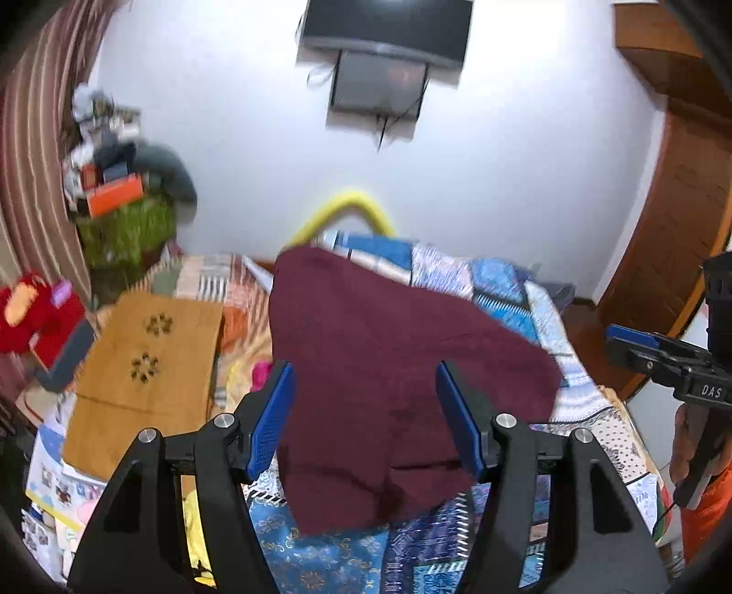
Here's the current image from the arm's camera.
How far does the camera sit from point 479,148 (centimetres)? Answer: Roughly 119.9 cm.
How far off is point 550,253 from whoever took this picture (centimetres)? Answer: I'd estimate 160.6 cm.
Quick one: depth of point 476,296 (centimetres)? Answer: Depth: 72.3 cm.
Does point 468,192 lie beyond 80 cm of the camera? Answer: Yes
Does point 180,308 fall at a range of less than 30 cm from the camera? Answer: No
